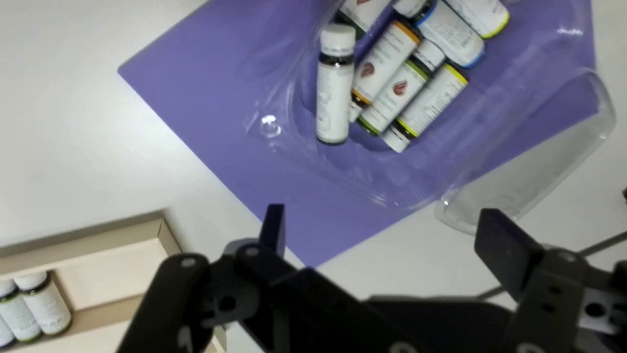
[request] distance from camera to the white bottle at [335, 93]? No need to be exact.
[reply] 24 cm
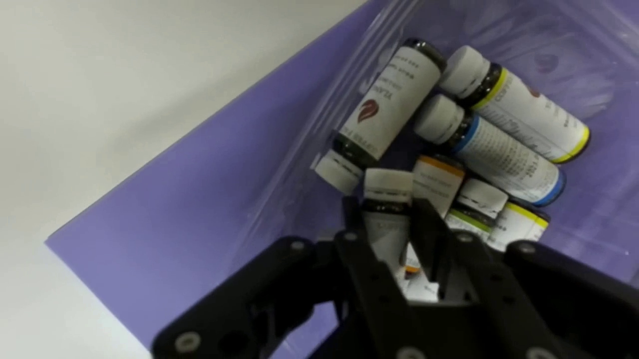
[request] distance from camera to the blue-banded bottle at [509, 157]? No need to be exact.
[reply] 18 cm
